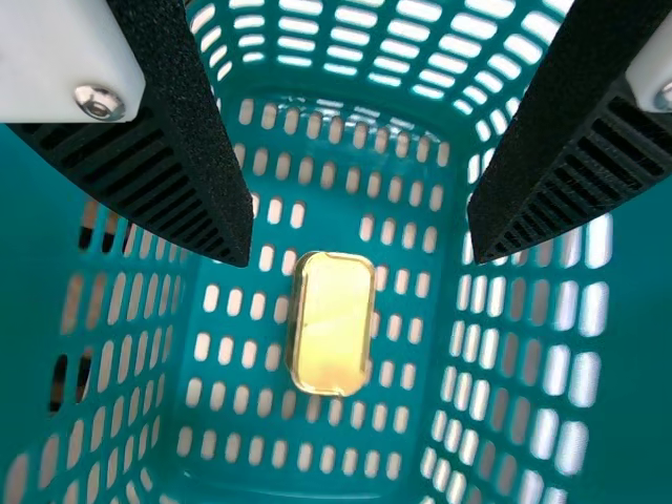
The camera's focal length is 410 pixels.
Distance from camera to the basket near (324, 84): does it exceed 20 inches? no
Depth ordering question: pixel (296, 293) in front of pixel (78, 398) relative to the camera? no
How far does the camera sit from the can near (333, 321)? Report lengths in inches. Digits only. 11
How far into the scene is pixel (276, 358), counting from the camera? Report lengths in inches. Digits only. 13
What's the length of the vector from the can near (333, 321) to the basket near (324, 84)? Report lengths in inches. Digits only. 7
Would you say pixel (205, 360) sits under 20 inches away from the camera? yes
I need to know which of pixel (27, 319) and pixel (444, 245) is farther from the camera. pixel (444, 245)
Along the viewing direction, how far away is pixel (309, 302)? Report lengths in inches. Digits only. 11
